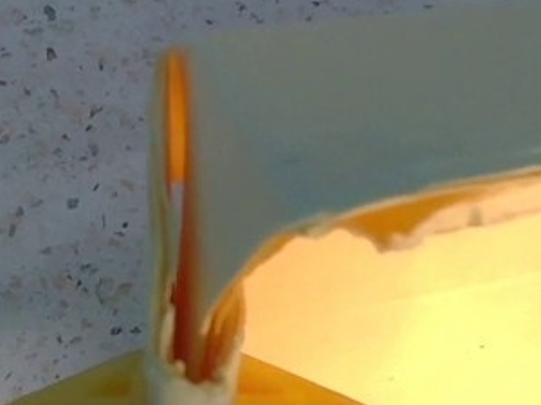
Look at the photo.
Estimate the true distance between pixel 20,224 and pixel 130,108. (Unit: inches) 1.6
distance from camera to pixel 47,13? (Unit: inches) 7.1
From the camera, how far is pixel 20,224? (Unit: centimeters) 16.8
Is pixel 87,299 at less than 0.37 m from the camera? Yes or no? yes
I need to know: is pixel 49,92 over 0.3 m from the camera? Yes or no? no
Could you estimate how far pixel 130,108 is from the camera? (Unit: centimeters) 18.3
